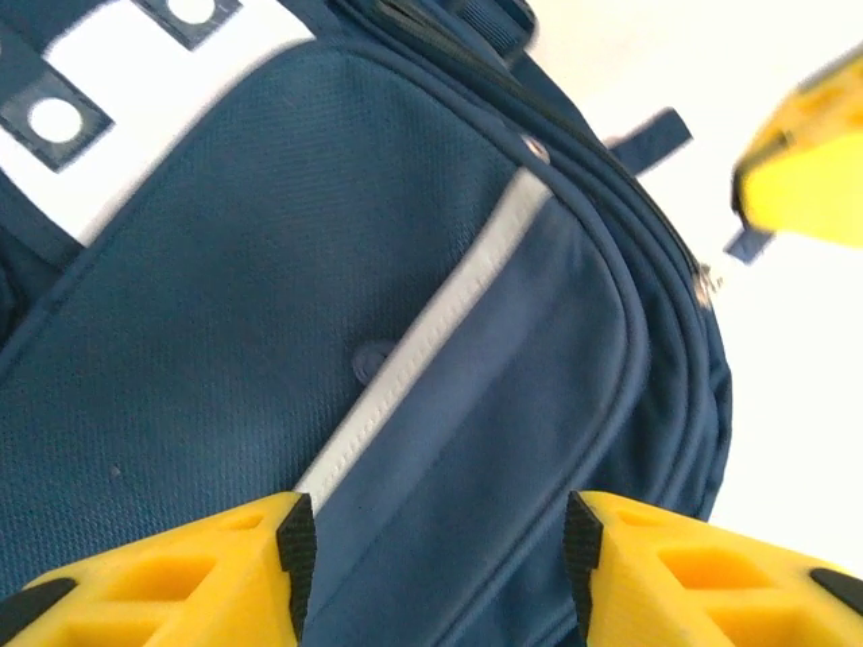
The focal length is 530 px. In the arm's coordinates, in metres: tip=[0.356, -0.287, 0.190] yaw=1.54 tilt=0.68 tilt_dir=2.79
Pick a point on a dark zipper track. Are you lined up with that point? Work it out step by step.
Dark zipper track: pixel (429, 34)
Spot straight below the gripper: (385, 483)
Offset right in the picture: about 0.013 m
Offset up in the picture: about 0.144 m
Picture right, in the arm's axes = (cos(yaw), sin(yaw)) = (cos(1.54), sin(1.54)) = (0.031, 1.000)
Picture up, in the arm's axes = (-sin(yaw), cos(yaw)) = (-1.000, 0.031)
Move = offset right * picture right + offset up * picture up = 0.013 * (0.031, 1.000) + 0.144 * (-1.000, 0.031) = (-0.144, 0.017) m
Goal = tip + move = (0.356, -0.287) + (-0.144, 0.017) = (0.212, -0.270) m
Length of the move = sqrt((-0.144)^2 + 0.017^2) = 0.145 m
Lined up (within 0.02 m)? 0.145 >= 0.02, so no
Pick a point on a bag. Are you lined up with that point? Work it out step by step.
Bag: pixel (328, 255)
Spot straight below the gripper: (385, 483)
Offset right in the picture: about -0.018 m
Offset up in the picture: about 0.068 m
Picture right, in the arm's axes = (cos(yaw), sin(yaw)) = (cos(1.54), sin(1.54)) = (0.031, 1.000)
Picture up, in the arm's axes = (-sin(yaw), cos(yaw)) = (-1.000, 0.031)
Move = offset right * picture right + offset up * picture up = -0.018 * (0.031, 1.000) + 0.068 * (-1.000, 0.031) = (-0.069, -0.016) m
Goal = tip + move = (0.356, -0.287) + (-0.069, -0.016) = (0.287, -0.303) m
Length of the move = sqrt((-0.069)^2 + (-0.016)^2) = 0.071 m
Lined up (within 0.02 m)? 0.071 >= 0.02, so no
